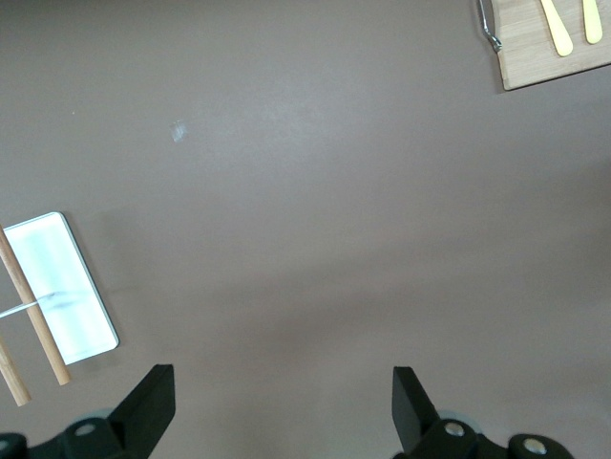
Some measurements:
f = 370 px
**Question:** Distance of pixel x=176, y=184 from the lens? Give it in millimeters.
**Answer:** 587 mm.

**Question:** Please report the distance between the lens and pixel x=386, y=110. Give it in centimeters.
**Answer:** It's roughly 58.0 cm from the lens.

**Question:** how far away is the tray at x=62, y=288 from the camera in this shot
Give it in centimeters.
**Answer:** 59.7 cm from the camera.

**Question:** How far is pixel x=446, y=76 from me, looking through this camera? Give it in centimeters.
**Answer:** Roughly 57.5 cm from the viewpoint.

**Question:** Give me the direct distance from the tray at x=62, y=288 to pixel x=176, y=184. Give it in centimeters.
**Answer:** My estimate is 25.4 cm.

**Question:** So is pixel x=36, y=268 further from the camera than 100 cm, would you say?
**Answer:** no

